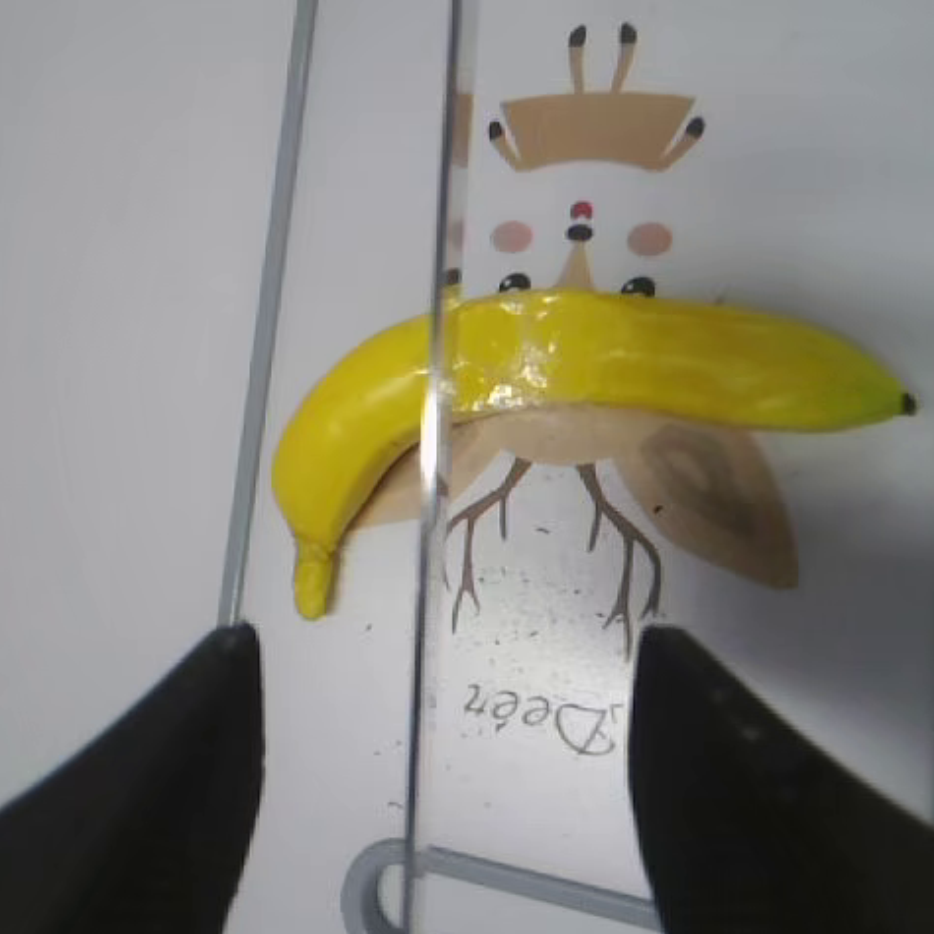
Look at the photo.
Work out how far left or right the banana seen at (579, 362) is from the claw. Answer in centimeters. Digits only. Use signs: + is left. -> -3.9
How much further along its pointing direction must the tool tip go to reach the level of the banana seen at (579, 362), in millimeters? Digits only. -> 154
